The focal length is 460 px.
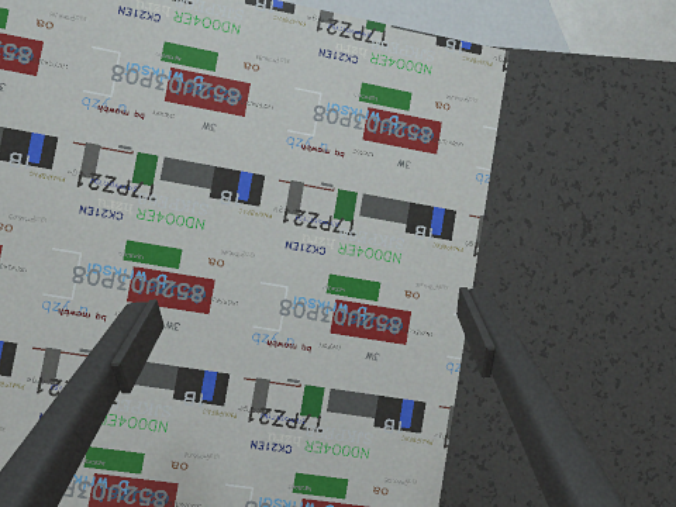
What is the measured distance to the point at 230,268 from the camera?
173mm

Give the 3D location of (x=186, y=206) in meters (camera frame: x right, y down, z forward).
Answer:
(-0.056, -0.018, 0.172)

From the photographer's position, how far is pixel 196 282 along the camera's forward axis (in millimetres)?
172

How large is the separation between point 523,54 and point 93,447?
223 millimetres

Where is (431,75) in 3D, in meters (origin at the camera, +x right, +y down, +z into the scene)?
(0.037, -0.071, 0.180)

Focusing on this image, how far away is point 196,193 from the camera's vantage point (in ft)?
0.566

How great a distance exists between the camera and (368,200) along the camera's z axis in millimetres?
177

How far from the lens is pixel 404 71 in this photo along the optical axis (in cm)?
18.0

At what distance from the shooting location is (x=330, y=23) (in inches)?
7.01

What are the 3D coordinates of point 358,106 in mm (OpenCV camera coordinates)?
(8, -57, 178)

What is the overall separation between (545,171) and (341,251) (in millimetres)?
89

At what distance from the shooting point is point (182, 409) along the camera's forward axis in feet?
0.558

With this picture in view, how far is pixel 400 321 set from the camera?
0.177 m

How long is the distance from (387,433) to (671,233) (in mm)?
142

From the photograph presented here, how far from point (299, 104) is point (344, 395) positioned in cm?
11.2

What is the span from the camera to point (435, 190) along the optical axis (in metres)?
0.179
